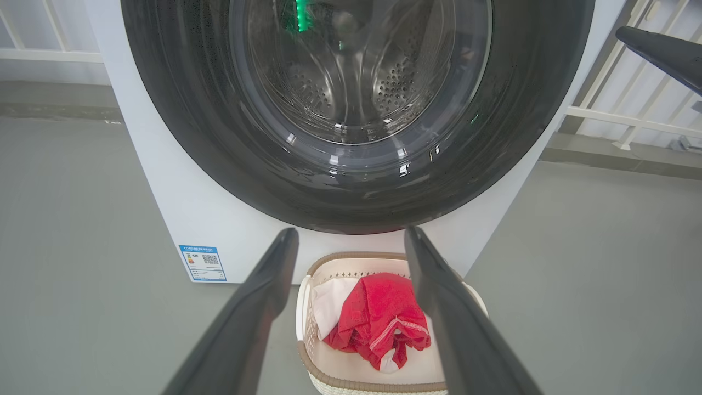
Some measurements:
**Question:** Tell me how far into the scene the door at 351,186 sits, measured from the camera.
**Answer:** about 38.7 cm

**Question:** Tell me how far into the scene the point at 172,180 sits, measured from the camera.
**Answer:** about 38.0 cm

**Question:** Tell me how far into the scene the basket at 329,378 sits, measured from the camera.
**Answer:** about 33.0 cm

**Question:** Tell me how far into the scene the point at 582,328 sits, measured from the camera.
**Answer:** about 57.1 cm

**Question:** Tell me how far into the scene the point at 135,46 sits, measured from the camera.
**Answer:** about 24.7 cm

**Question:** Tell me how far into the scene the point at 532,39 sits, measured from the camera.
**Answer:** about 26.5 cm

